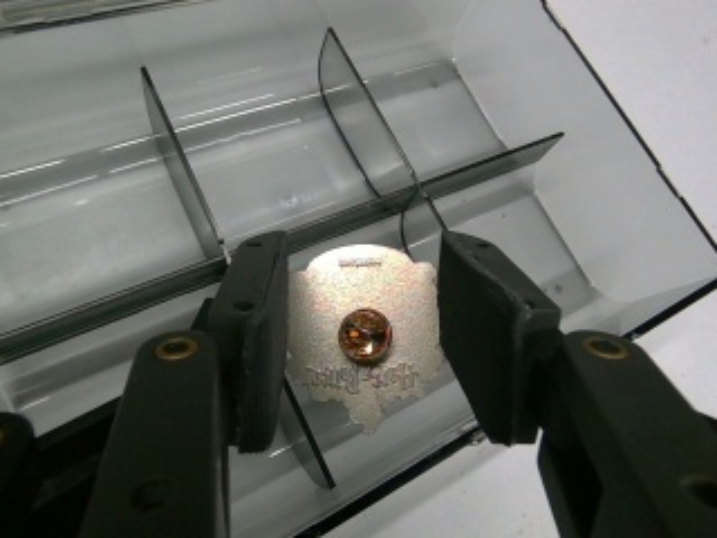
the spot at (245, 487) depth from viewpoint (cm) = 12.5
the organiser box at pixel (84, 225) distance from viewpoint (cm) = 13.4
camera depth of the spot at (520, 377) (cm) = 8.0
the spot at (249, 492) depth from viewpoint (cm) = 12.5
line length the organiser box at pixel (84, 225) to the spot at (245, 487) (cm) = 8.5
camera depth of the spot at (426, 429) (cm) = 14.4
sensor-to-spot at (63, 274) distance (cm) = 12.8
